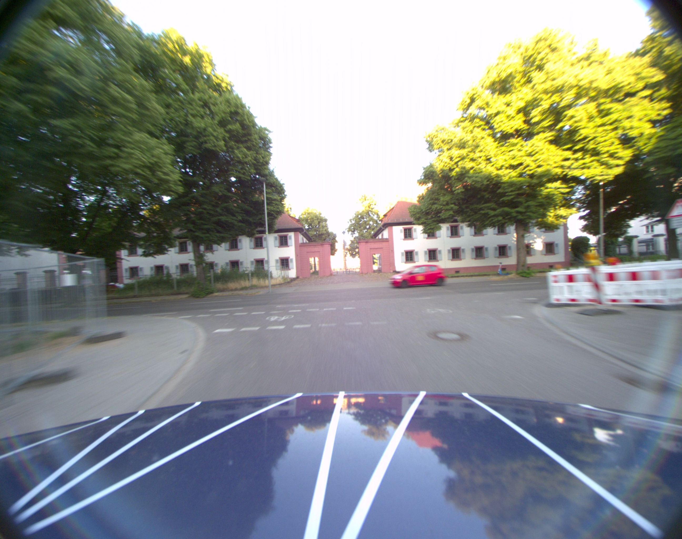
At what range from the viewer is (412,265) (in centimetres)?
3094

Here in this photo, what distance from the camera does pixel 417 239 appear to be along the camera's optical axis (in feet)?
101

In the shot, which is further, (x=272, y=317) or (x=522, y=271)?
(x=522, y=271)

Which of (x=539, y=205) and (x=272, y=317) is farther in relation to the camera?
(x=539, y=205)

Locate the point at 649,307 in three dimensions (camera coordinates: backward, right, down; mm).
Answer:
(-6209, 7956, 920)

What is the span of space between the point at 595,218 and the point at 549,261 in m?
10.4

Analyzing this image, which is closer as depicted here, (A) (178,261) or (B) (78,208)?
(B) (78,208)

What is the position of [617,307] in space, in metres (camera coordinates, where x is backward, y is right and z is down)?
(-6.56, 7.54, 0.97)

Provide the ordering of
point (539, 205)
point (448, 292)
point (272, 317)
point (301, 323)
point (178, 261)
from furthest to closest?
1. point (178, 261)
2. point (539, 205)
3. point (448, 292)
4. point (272, 317)
5. point (301, 323)

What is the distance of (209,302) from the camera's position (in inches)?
603

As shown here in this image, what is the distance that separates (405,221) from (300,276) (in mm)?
15049

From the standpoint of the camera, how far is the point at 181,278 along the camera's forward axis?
25.7 m

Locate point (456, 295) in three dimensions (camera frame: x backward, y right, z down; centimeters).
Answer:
(-1199, 571, 116)

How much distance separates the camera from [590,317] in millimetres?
6302

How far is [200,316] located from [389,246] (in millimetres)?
24759

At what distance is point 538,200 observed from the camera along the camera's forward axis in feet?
57.8

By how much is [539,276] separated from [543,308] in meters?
13.2

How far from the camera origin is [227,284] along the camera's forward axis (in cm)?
2382

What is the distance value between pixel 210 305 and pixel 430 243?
86.2ft

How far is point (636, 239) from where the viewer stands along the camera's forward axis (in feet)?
125

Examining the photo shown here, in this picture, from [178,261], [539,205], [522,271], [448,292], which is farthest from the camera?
[178,261]

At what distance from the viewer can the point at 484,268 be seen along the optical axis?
3100cm

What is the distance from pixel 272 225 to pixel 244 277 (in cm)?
644
